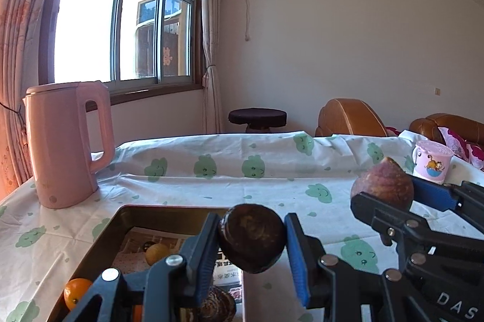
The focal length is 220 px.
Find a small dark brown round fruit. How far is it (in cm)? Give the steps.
Pixel: (251, 231)
Opposite edges: (223, 217), (280, 255)
Apparent size = √((280 − 223)² + (255 − 217)²) = 69 px
Actual size ≈ 3.4 cm
Distance from the camera = focal length × actual size ÷ apparent size = 220 × 3.4 ÷ 69 = 10.8 cm
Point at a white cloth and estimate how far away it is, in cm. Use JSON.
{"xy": [294, 172], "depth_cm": 41.5}
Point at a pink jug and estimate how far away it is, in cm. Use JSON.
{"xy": [65, 168], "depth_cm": 26.9}
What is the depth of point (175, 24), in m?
1.76
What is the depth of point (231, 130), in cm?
247.3
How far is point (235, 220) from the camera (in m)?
0.10
